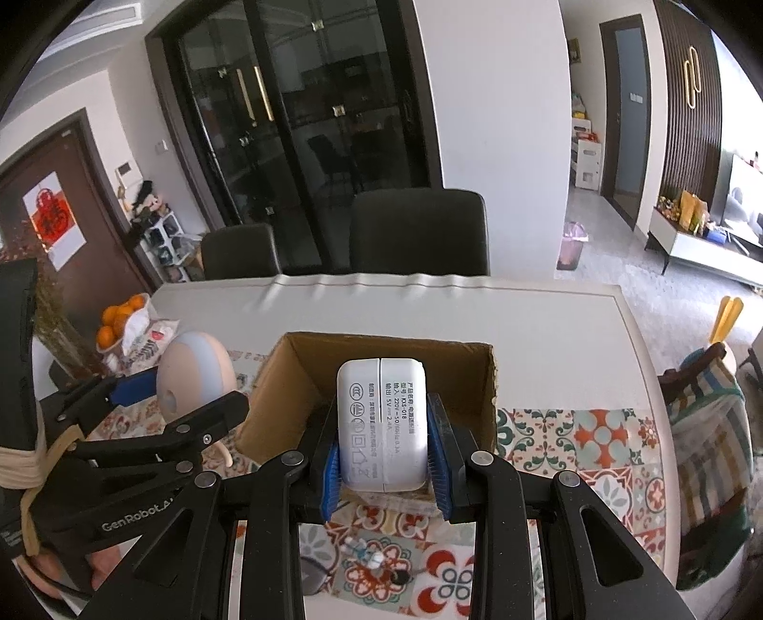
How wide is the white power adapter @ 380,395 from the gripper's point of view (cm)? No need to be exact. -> 3cm
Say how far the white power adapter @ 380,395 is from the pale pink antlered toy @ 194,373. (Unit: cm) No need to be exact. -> 11cm
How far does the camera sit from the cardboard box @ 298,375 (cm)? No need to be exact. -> 36cm
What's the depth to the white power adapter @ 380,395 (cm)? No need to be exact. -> 9cm
